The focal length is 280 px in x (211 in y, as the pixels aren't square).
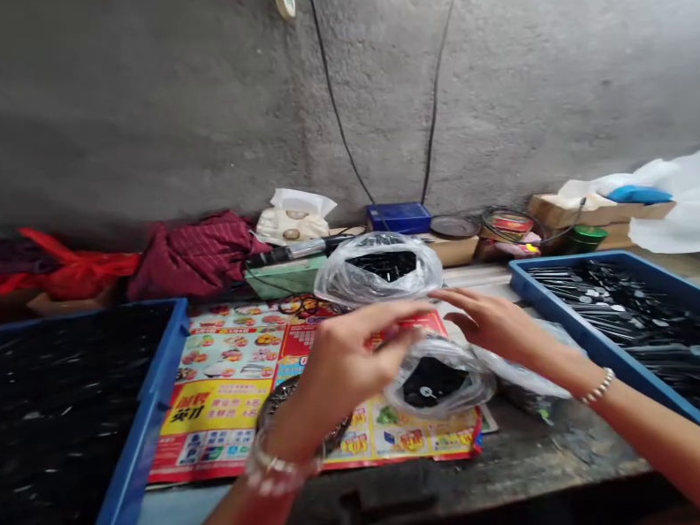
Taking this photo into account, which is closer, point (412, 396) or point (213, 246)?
point (412, 396)

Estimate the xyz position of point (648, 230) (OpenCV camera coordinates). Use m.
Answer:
(0.743, -0.105, 0.631)

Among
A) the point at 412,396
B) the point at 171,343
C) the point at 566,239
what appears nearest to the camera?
the point at 412,396

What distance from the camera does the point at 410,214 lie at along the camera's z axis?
613 millimetres

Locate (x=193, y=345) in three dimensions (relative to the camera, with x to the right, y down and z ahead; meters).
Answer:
(-0.266, 0.188, 0.511)

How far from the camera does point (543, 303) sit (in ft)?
1.667

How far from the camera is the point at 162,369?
1.328ft

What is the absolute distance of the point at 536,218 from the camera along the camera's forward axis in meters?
0.674

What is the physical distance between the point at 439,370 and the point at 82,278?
2.257 feet

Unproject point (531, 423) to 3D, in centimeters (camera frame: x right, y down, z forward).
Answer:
(24.0, 28.0, 36.5)

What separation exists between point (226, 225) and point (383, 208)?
0.347 m

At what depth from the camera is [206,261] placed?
508 millimetres

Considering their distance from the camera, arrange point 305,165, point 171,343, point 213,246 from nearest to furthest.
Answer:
point 171,343, point 213,246, point 305,165

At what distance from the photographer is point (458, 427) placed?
36.5 cm

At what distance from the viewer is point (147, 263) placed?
520 millimetres

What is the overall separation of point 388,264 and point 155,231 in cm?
43.9

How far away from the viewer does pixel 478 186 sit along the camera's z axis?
65.4cm

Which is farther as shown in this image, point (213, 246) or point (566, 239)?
point (566, 239)

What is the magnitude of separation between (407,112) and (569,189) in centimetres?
45.1

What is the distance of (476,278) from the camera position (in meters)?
0.617

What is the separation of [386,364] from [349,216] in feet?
1.779

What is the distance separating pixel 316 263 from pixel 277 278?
8.3cm

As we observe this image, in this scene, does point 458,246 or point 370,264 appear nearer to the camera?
point 370,264
